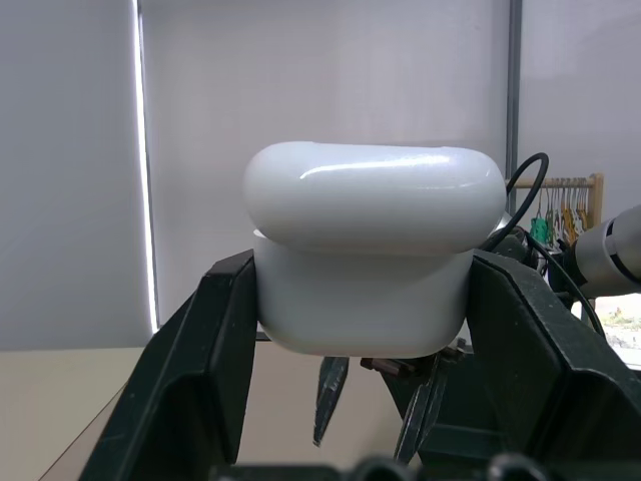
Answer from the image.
Please tell me the depth of the case located at 371,246 as seen from the camera.
Answer: 7.8 cm
Tell me which of point 143,141 and point 551,421 sits nearer to the lens.
Answer: point 551,421
What depth does the camera see point 374,327 at?
Answer: 9.1 cm
What distance is point 541,44 from the camera at?
Answer: 98.1 cm
Looking at this photo, is point 605,27 or point 443,242 farther from where the picture was taken?
Answer: point 605,27
Estimate depth: point 353,231.
Answer: 7.6 cm
